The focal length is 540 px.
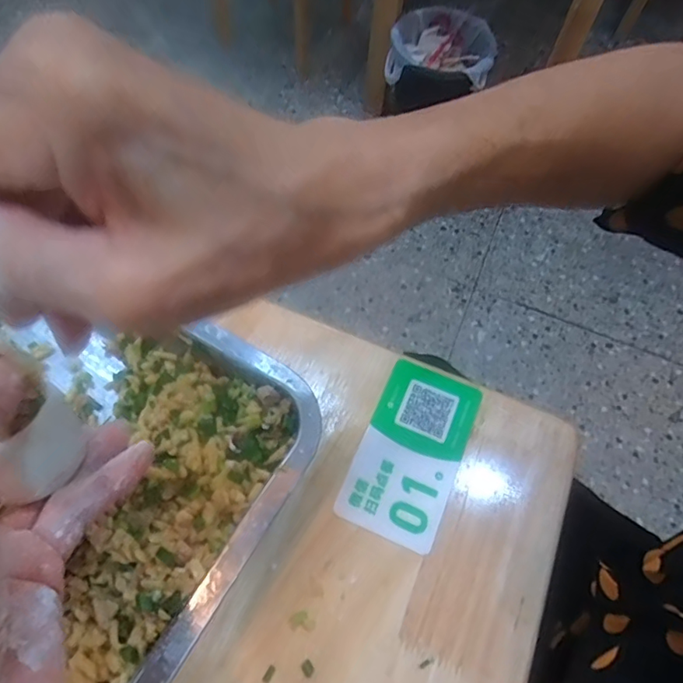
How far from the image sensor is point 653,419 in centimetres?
115.4

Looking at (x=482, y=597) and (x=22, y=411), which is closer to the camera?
(x=22, y=411)

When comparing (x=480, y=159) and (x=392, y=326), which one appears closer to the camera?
(x=480, y=159)

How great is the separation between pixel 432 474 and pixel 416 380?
0.203 ft

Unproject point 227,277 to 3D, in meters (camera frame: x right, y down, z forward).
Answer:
(-0.030, -0.017, 0.142)

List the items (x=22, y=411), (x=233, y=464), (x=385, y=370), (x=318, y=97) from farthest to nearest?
(x=318, y=97), (x=385, y=370), (x=233, y=464), (x=22, y=411)

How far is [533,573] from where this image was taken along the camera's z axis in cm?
29.9

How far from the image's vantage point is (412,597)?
294 millimetres

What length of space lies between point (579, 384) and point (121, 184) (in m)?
1.191

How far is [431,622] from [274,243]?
23.6 centimetres

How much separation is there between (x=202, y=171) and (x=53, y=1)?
2093 millimetres

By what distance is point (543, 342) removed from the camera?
3.983 ft

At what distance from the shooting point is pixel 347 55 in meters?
1.620

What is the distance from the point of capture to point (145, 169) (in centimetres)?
12.7

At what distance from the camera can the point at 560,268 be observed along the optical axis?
4.168 feet

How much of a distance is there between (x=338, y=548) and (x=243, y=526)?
66mm

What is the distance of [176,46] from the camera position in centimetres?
167.7

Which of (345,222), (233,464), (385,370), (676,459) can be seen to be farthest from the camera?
(676,459)

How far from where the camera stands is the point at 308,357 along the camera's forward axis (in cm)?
35.4

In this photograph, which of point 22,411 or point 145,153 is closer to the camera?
point 145,153

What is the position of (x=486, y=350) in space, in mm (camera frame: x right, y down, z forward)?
(320, 20, 1188)

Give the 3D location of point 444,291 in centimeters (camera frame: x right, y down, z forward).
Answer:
(23.8, -11.6, 124.3)

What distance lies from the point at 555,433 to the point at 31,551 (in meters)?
0.284
